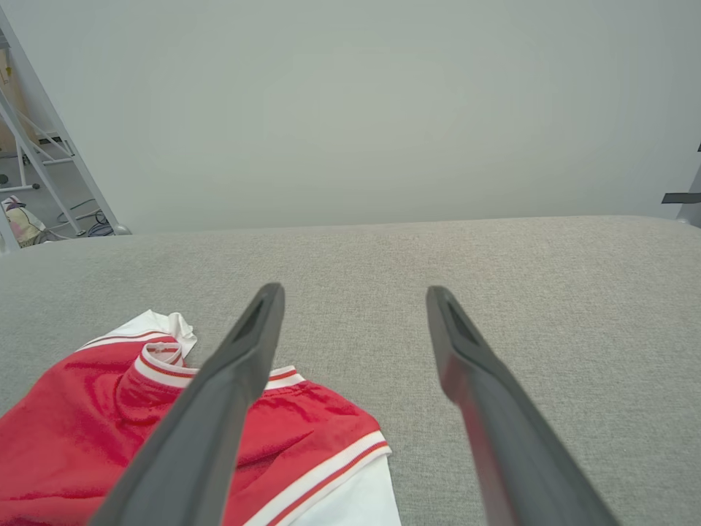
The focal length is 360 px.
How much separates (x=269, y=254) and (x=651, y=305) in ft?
1.312

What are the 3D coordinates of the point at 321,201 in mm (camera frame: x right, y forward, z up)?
(-59, 730, 126)

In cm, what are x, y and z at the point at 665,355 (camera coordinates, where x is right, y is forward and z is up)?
(25.0, 28.1, -7.3)

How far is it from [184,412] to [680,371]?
35.1 centimetres

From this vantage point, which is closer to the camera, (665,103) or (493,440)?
(493,440)

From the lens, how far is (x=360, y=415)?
0.253m

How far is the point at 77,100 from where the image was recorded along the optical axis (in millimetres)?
673

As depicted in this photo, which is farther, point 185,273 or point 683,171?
point 683,171

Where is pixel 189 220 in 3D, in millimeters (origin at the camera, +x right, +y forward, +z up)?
(-372, 816, 97)

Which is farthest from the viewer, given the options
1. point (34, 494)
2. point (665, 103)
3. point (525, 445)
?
point (665, 103)

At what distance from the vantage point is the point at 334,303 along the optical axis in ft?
1.175

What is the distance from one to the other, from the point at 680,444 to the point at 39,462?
1.393ft

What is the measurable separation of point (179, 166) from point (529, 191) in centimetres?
69.0

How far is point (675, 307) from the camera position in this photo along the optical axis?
320 mm

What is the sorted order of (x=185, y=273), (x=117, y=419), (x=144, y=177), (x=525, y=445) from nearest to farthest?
(x=525, y=445)
(x=117, y=419)
(x=185, y=273)
(x=144, y=177)

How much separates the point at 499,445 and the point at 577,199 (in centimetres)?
71.6

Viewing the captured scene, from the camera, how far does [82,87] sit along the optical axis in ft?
2.147

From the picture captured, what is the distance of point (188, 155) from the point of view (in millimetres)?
711

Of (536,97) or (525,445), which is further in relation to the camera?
(536,97)

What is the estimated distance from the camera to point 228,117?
0.649 metres

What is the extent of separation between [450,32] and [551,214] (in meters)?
0.371

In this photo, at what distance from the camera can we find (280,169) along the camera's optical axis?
70.0cm

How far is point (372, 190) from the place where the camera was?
2.292ft
